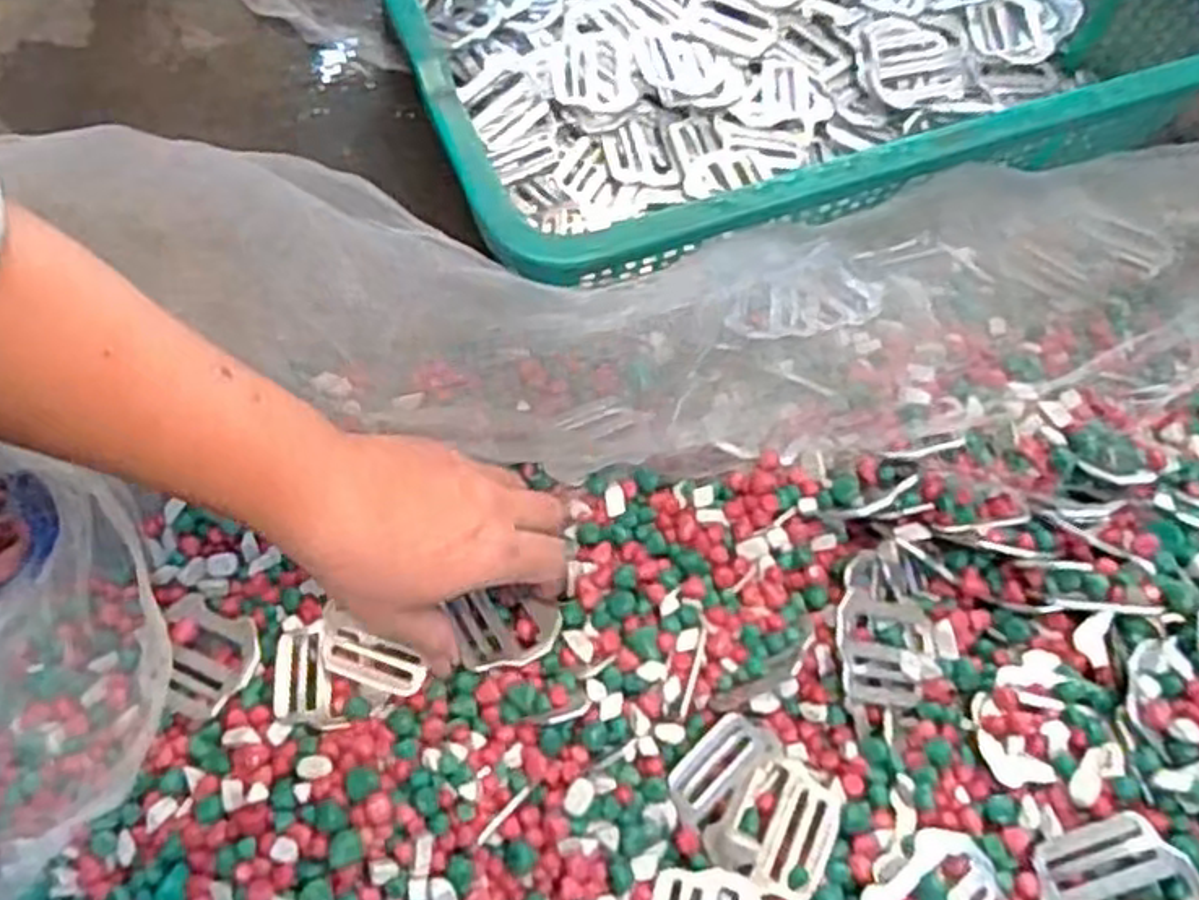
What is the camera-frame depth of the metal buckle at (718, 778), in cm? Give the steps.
Opposite edges: (767, 731), (681, 820)
Physical span across the view ≈ 5.4 cm
Apparent span = √((767 - 681)² + (820 - 731)²) = 124 px
Focal length ≈ 1010 px
Depth = focal length × physical span / apparent span = 1010 × 5.4 / 124 = 44.0 cm
